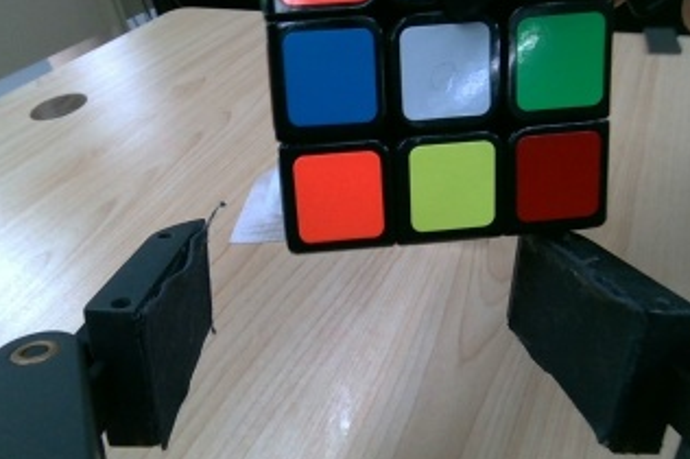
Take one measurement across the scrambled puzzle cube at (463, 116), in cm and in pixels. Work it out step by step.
Actual size ≈ 5.5 cm
Edge pixels: (274, 116), (605, 116)
Size in pixels = 605 - 274 = 331 px
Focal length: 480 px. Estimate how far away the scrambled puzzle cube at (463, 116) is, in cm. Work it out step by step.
Depth = focal length * actual size / size in pixels = 480 * 5.5 / 331 = 8.0 cm
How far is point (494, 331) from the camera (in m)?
0.190
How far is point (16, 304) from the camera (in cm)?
23.3
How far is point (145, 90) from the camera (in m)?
0.411
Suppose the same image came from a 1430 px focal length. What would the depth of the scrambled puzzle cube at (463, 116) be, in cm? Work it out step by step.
Depth = focal length * actual size / size in pixels = 1430 * 5.5 / 331 = 23.8 cm
